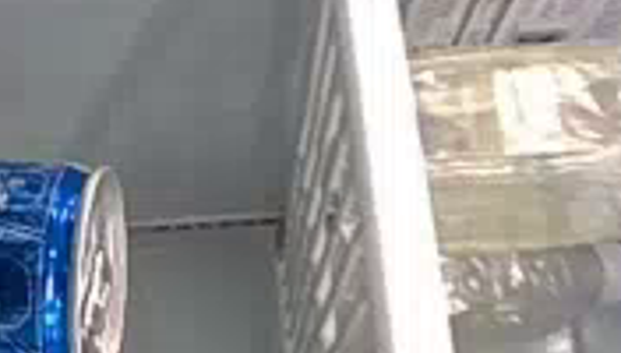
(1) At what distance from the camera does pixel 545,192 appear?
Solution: 22.3 centimeters.
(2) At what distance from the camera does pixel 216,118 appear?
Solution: 37.9 centimeters.
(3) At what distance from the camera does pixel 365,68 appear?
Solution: 18.2 centimeters.
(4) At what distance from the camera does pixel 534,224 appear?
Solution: 23.0 centimeters.
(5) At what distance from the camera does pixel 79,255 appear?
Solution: 14.6 centimeters.
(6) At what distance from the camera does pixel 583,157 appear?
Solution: 22.0 centimeters.
